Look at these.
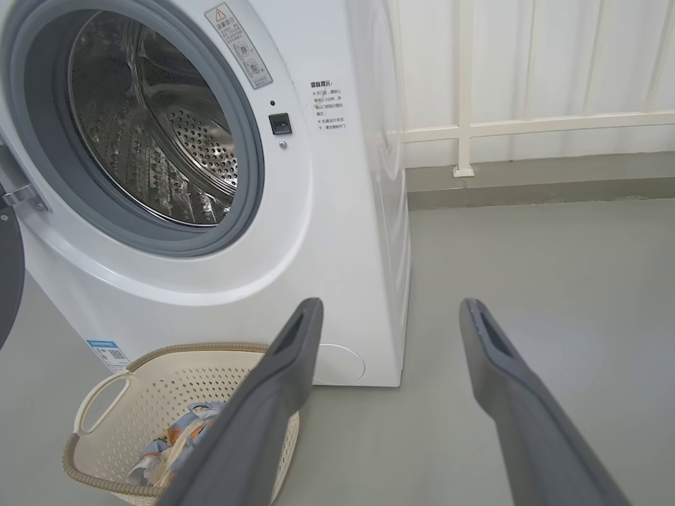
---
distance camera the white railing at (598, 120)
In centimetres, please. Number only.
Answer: 92.1
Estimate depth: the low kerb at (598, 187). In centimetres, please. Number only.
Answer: 97.1
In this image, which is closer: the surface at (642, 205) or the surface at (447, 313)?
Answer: surface at (447, 313)
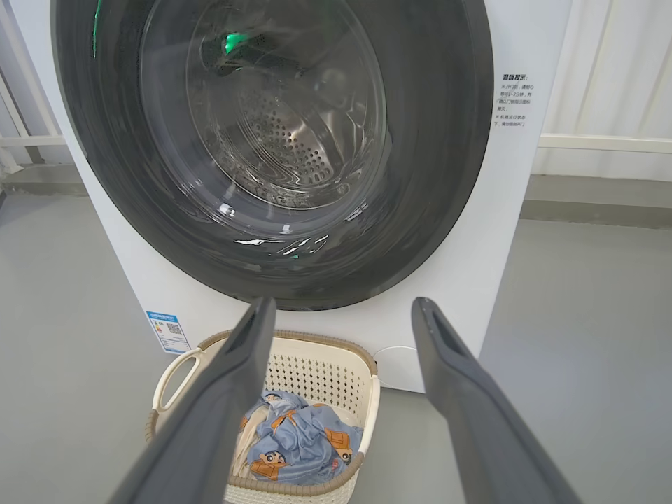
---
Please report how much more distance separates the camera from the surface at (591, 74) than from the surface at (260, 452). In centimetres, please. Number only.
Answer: 50.5
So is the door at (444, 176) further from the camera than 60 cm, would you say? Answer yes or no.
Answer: no
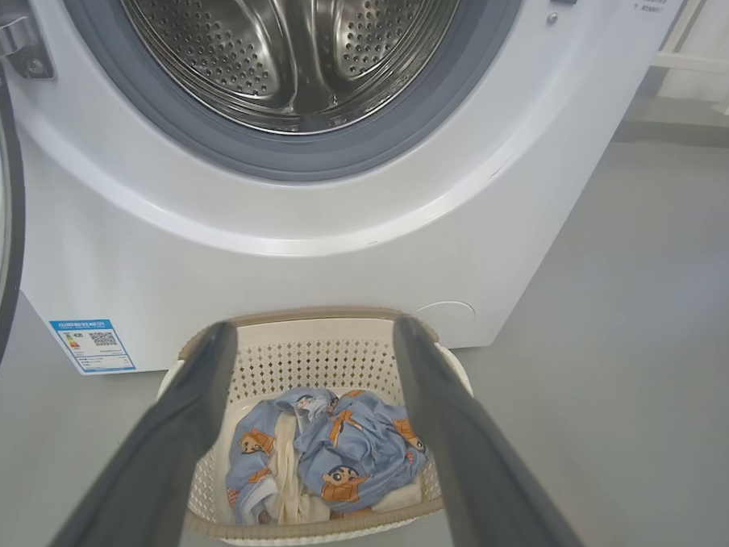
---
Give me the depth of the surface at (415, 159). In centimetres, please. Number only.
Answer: 37.3
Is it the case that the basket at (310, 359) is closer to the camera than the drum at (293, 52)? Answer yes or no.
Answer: no
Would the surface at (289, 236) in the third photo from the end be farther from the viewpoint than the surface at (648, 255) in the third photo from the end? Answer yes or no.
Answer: no
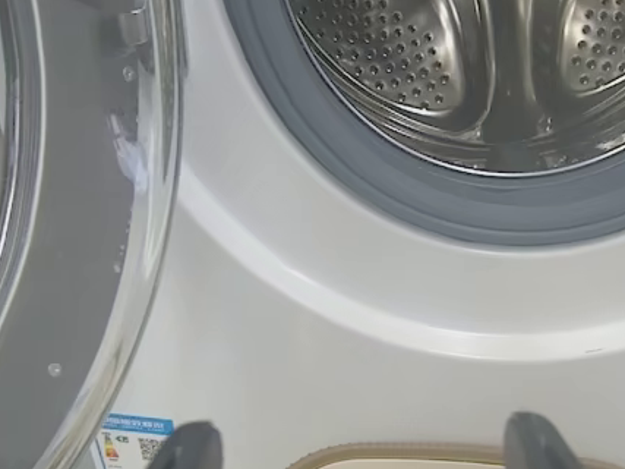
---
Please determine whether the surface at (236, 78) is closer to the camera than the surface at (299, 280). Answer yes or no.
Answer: yes
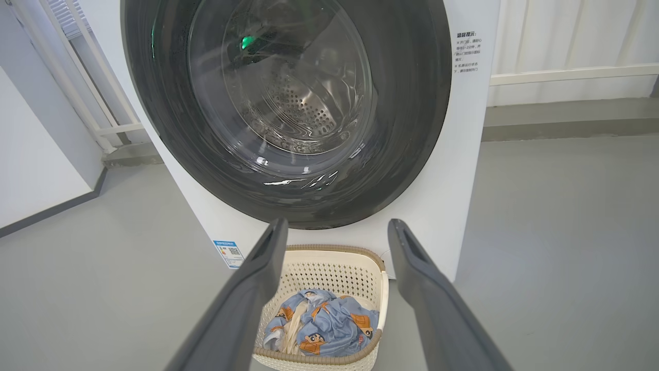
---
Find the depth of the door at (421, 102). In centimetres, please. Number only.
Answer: 30.5
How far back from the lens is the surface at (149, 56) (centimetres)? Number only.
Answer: 36.1
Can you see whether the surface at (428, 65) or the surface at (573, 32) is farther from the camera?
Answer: surface at (573, 32)
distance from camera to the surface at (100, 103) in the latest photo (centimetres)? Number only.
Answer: 129.7
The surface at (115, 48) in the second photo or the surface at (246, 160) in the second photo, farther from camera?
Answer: surface at (246, 160) in the second photo
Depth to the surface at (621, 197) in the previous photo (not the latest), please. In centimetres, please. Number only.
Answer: 40.9
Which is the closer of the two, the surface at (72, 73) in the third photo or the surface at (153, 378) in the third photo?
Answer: surface at (72, 73) in the third photo
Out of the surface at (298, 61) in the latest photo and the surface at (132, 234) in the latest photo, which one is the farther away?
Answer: surface at (132, 234) in the latest photo
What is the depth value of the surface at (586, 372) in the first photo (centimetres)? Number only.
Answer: 53.2
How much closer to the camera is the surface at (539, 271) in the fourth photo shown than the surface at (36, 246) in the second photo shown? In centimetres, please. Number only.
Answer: 58.7
